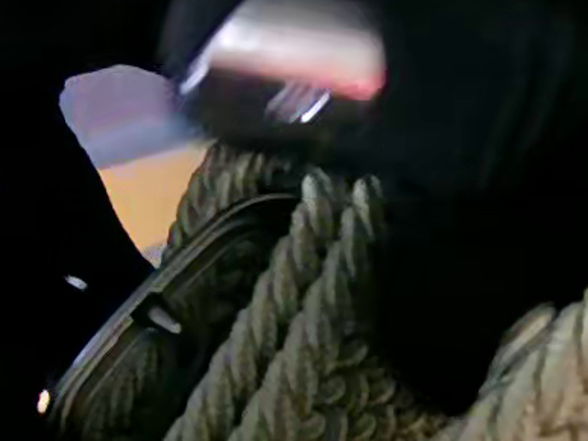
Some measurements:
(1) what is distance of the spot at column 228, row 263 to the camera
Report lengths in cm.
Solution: That's 9.3 centimeters.
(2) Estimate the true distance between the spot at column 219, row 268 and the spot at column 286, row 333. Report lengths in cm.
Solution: They're about 1.5 centimeters apart.
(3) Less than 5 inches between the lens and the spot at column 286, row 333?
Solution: Yep
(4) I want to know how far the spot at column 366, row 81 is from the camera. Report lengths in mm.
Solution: Approximately 61 millimeters.
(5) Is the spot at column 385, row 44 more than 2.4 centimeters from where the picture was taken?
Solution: Yep
